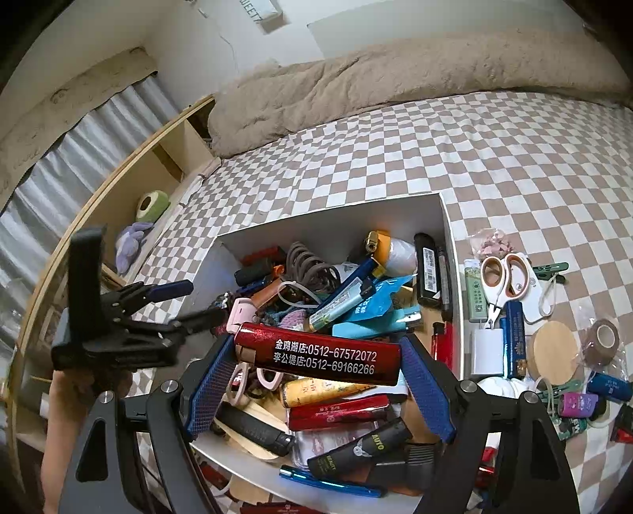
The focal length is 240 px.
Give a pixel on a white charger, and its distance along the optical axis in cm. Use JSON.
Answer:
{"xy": [487, 351], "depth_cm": 18.2}

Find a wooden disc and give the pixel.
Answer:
(553,351)

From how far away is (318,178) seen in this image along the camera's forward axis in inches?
20.78

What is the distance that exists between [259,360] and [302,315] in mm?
145

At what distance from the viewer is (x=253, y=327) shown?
0.357 feet

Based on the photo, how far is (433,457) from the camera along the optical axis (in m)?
0.117

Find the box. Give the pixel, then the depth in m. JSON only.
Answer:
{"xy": [327, 226], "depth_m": 0.276}

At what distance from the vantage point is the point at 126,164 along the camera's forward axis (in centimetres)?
58.9

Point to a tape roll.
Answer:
(604,339)

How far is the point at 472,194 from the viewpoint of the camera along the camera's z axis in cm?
32.0

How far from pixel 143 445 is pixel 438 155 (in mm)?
789

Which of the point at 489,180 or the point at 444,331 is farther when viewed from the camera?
the point at 489,180

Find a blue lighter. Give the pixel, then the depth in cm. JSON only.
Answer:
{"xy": [515, 335], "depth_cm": 17.7}

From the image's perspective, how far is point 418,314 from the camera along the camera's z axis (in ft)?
0.624

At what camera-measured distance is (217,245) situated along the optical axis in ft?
1.113

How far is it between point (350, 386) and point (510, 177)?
412 millimetres

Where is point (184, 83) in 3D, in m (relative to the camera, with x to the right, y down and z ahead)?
(-0.753, -1.054, 0.905)

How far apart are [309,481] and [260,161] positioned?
84.0 cm

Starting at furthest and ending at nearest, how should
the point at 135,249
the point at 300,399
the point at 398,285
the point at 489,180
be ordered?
the point at 135,249
the point at 489,180
the point at 398,285
the point at 300,399

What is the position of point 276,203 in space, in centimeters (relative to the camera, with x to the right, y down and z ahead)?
(-9.9, -15.8, 54.8)

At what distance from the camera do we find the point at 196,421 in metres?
0.061

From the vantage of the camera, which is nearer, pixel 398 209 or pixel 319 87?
pixel 398 209
